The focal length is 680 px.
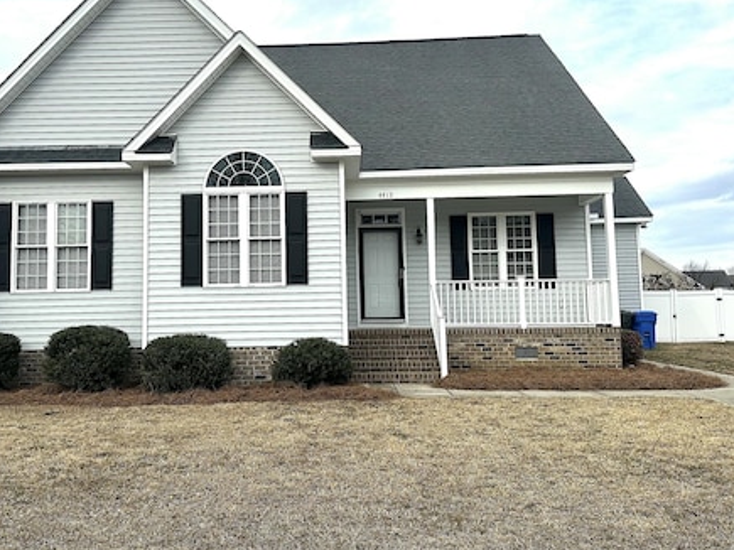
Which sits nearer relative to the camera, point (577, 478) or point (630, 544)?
point (630, 544)

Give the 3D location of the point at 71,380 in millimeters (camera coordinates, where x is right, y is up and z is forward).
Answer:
(-4891, -1747, 10992)

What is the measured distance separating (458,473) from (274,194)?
694 cm

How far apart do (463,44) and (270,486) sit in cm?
1508

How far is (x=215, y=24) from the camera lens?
13.0 meters

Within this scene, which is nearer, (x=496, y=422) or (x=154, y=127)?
(x=496, y=422)

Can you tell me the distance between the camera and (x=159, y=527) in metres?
4.80

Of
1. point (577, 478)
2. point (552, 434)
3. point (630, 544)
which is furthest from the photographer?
point (552, 434)

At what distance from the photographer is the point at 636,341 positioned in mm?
14247

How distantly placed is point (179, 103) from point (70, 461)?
679cm

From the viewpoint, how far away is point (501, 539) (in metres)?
4.70

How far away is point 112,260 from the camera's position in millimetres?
12463

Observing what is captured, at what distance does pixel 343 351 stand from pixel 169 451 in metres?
4.65

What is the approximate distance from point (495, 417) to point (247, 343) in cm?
474

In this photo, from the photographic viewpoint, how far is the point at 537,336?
13392 mm

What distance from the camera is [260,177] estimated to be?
1195 centimetres

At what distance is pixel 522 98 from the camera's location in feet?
51.8

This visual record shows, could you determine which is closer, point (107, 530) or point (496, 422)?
point (107, 530)

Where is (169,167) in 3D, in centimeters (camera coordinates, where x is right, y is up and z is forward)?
(-350, 190, 1173)

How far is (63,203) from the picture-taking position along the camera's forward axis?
1246 cm

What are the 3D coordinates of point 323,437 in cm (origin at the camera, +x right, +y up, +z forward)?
(-50, -182, 772)

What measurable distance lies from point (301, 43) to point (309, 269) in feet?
31.5

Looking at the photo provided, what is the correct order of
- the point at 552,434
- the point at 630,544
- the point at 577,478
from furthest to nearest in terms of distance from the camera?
1. the point at 552,434
2. the point at 577,478
3. the point at 630,544
